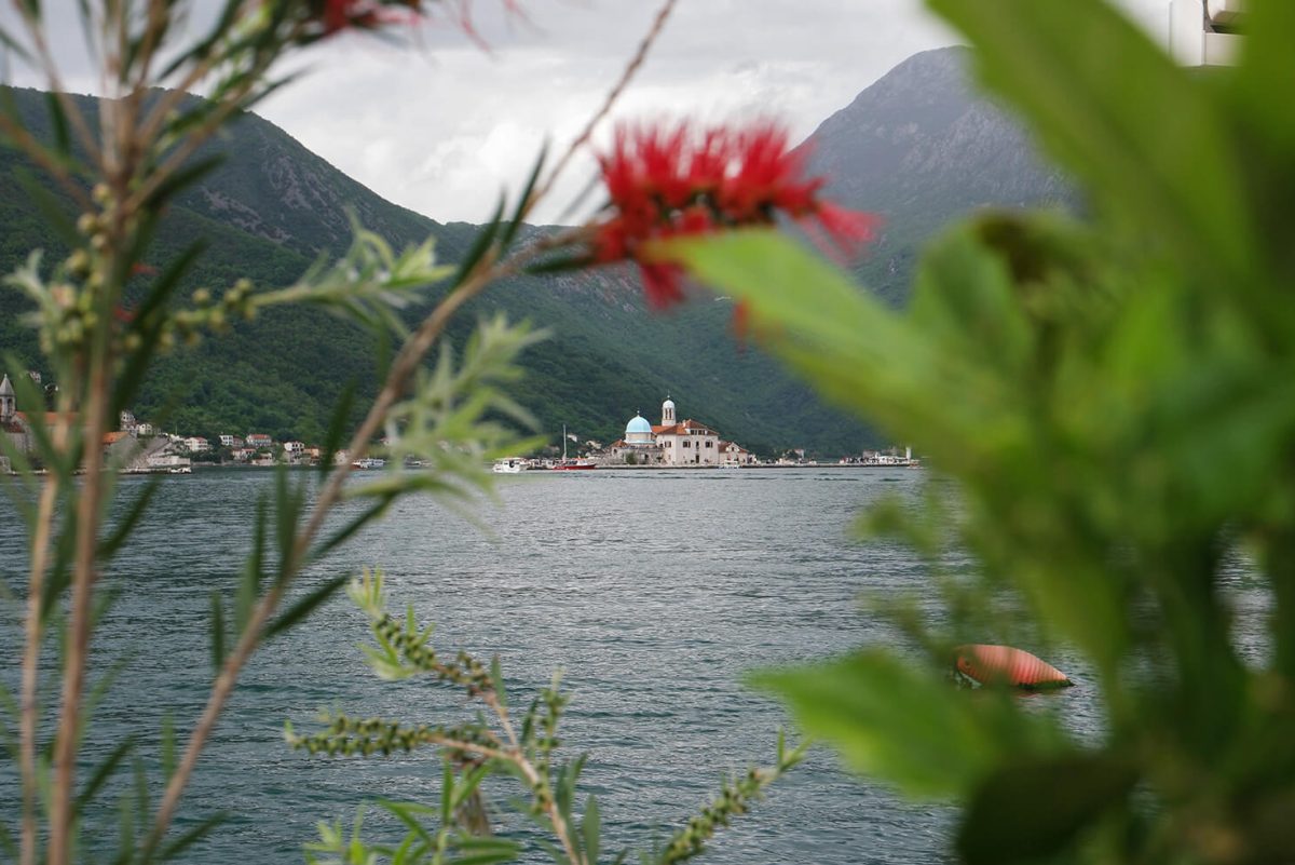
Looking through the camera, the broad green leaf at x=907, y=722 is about fifty-nine centimetres away.
